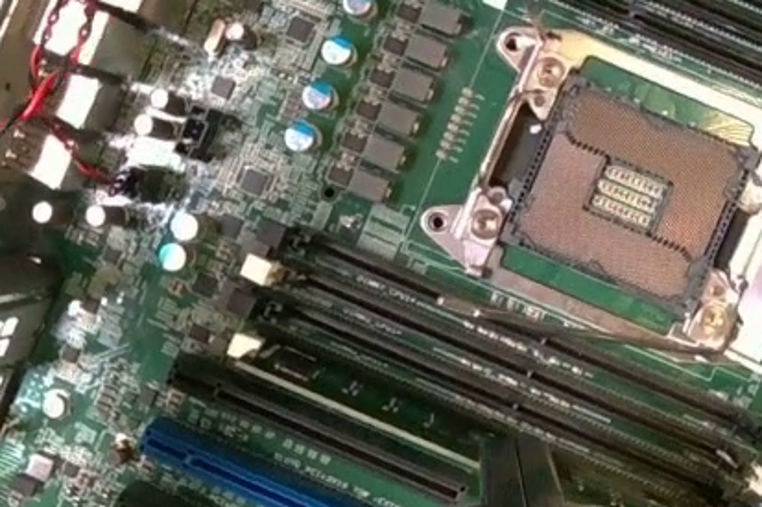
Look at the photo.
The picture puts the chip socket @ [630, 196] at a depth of 20.9 centimeters.
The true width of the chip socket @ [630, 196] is 5.8 centimeters.
